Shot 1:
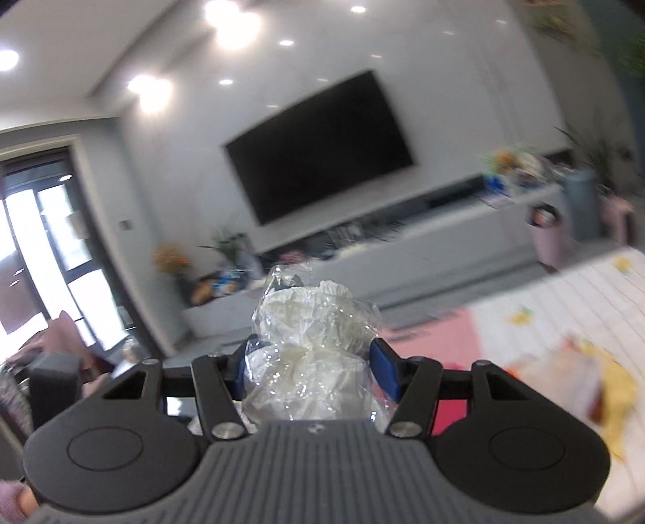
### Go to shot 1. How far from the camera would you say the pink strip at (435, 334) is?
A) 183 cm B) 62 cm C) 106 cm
B

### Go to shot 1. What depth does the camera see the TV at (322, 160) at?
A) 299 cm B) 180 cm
B

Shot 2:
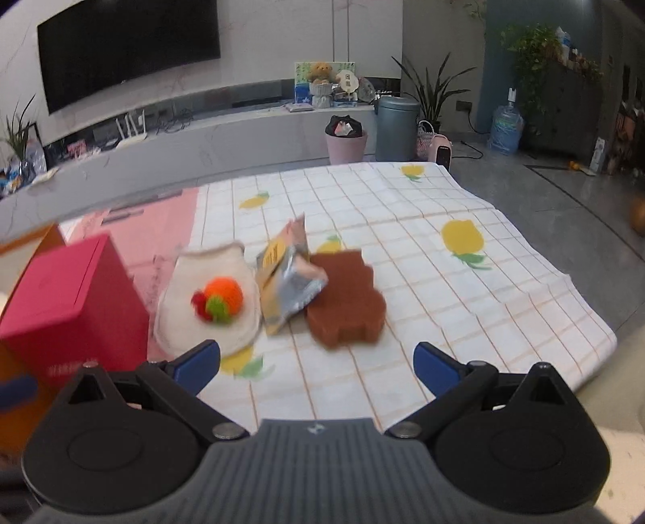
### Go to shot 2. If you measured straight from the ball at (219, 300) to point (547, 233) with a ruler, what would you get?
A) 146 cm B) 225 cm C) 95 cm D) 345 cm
A

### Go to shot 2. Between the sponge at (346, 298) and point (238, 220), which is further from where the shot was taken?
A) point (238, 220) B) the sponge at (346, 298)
A

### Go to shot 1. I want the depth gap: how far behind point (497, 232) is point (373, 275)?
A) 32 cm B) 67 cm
A

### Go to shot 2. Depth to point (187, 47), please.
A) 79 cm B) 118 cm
B

